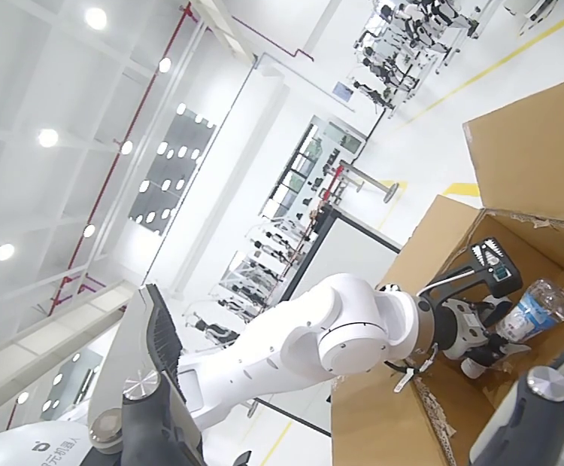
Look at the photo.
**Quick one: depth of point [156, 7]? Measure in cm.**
Roughly 470.9 cm.

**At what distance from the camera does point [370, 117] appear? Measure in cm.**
Estimated at 520.1 cm.

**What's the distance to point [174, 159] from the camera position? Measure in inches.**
Approximately 224.4 in.

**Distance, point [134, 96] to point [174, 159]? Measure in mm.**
Roughly 996 mm.

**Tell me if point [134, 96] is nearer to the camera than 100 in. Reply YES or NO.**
NO.

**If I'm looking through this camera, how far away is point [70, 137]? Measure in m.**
It's roughly 4.472 m from the lens.

